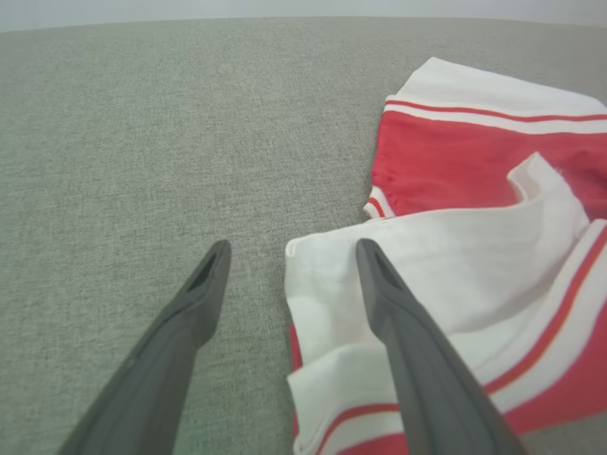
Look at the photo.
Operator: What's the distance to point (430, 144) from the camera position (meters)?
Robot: Roughly 0.178m from the viewpoint.
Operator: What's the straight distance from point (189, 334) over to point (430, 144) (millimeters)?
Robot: It comes to 162mm.
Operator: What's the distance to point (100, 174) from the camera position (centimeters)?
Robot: 14.9cm or so.
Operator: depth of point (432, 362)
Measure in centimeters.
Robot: It's roughly 6.4cm from the lens.
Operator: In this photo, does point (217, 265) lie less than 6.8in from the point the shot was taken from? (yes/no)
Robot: yes
